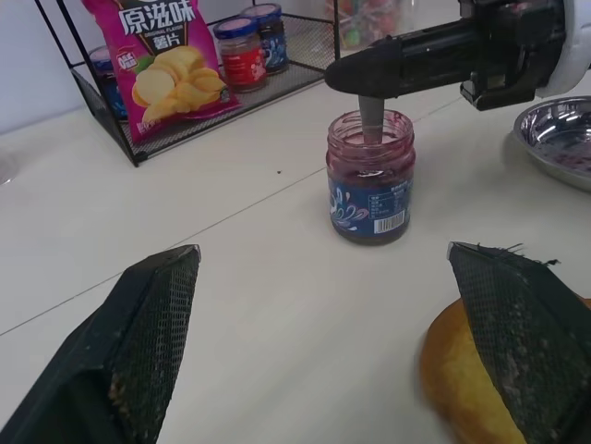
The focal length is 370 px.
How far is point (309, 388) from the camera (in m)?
0.192
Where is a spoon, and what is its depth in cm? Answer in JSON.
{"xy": [370, 117], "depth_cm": 22.9}
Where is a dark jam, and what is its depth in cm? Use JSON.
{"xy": [355, 155], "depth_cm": 21.8}
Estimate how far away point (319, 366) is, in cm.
20.1
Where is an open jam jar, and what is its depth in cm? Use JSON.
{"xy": [370, 176], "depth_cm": 22.2}
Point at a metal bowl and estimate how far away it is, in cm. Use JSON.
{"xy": [560, 137], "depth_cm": 32.0}
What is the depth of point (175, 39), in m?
0.384
